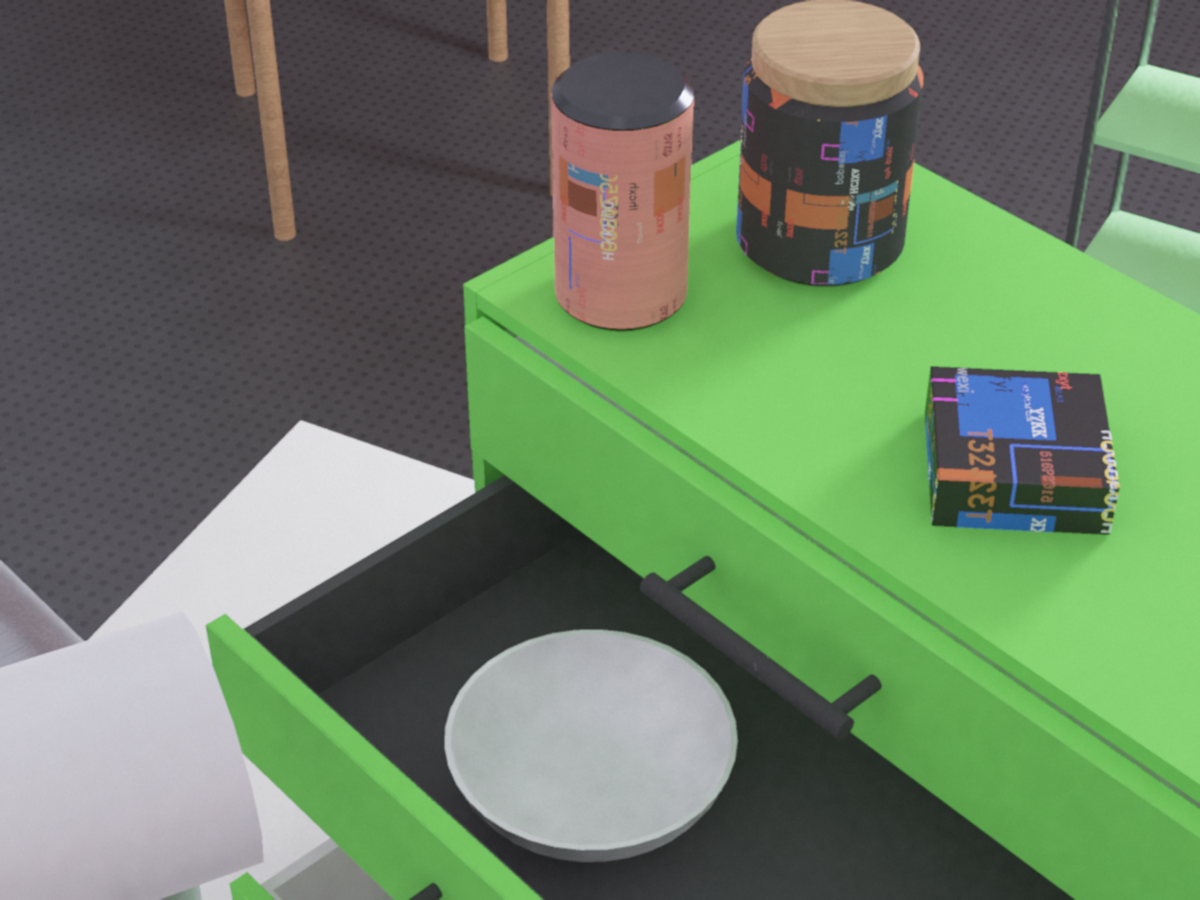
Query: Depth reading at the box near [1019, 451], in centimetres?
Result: Somewhere near 92.9 cm.
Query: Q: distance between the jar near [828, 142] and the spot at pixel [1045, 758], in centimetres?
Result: Best guess: 31.4 cm.
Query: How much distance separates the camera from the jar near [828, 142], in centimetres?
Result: I'd estimate 100.9 cm.
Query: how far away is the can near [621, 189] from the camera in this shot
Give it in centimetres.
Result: I'd estimate 98.4 cm.
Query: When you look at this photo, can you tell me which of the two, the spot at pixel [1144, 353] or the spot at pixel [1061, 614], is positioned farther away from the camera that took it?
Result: The spot at pixel [1144, 353] is deeper.
